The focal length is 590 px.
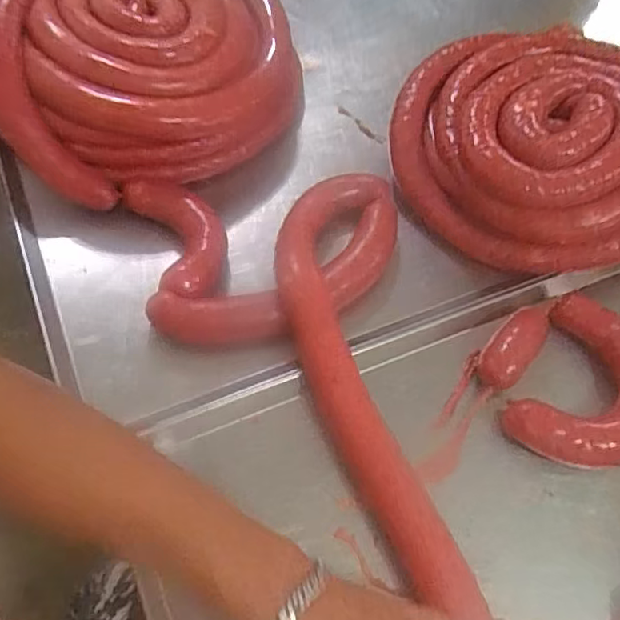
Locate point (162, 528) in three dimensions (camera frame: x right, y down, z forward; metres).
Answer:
(-0.080, 0.118, 0.320)

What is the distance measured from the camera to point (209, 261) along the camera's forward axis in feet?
1.778

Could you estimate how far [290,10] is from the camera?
79.5cm

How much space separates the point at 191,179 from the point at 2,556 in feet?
2.895

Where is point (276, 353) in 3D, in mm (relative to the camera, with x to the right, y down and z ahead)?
(-31, 38, 530)

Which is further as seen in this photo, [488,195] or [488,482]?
[488,195]

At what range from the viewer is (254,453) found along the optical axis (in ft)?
1.604

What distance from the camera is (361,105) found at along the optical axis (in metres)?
0.728

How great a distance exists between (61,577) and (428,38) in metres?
1.114

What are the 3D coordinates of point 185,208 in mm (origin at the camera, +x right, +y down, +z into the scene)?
(-124, -101, 573)

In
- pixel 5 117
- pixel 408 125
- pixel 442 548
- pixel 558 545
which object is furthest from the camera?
pixel 408 125

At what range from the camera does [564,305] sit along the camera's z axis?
0.566 m

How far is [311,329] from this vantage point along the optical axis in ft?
1.624

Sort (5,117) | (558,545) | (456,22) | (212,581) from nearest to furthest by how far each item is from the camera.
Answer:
(212,581) → (558,545) → (5,117) → (456,22)

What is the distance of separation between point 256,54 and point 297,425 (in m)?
0.391

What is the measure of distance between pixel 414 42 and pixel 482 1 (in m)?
0.140

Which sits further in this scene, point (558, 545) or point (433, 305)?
point (433, 305)

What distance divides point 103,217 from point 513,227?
16.13 inches

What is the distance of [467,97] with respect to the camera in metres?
0.612

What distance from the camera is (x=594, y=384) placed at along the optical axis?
55.0 centimetres

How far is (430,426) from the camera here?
524mm

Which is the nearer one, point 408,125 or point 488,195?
point 488,195

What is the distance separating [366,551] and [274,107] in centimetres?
44.6
